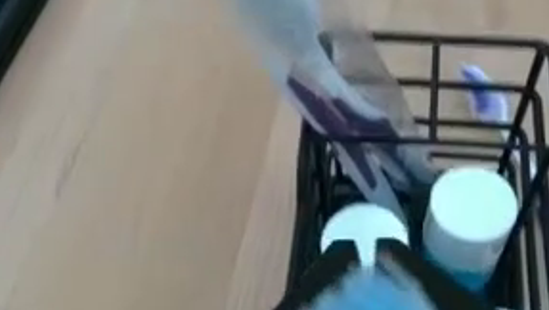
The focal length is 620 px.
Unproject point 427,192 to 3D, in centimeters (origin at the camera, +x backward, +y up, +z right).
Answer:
(-17.6, -1.1, 4.4)

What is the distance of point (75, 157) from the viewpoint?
0.320m

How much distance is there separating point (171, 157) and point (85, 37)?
107 millimetres

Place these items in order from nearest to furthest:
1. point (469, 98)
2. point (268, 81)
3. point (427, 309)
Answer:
point (427, 309), point (469, 98), point (268, 81)

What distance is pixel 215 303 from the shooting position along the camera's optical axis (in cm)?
26.6

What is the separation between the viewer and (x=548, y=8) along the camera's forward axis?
0.329 m

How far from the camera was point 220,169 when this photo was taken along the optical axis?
0.303 metres

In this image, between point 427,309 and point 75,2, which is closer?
point 427,309

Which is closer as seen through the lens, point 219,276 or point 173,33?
point 219,276

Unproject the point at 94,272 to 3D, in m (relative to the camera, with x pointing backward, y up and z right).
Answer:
(-0.283, -0.053, -0.081)

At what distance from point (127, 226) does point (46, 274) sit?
4.1 centimetres

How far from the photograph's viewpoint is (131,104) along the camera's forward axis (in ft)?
1.097

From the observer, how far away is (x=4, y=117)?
0.342 m

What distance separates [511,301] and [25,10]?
12.29 inches

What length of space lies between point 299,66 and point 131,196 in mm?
179

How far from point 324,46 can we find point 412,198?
56 millimetres

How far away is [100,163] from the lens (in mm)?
316

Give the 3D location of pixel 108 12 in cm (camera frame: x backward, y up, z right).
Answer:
(-37.6, 8.6, -9.9)

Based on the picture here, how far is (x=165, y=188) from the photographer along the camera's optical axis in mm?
302

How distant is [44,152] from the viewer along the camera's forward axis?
0.324m

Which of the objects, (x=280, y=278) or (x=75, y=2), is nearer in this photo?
(x=280, y=278)

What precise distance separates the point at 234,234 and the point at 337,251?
18.7 cm

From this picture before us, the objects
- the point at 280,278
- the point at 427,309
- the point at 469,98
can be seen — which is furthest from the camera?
the point at 469,98
